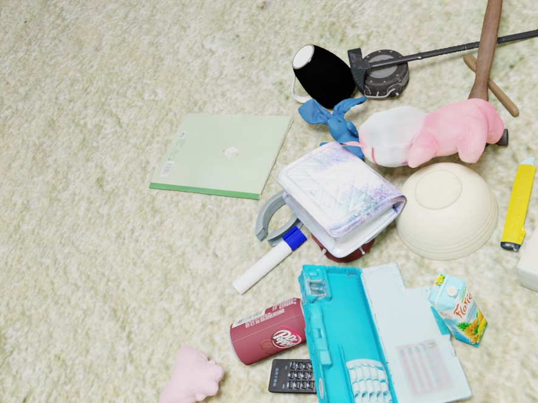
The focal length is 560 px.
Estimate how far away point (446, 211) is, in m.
0.759
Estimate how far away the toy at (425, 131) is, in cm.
81.1
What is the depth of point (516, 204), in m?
0.782
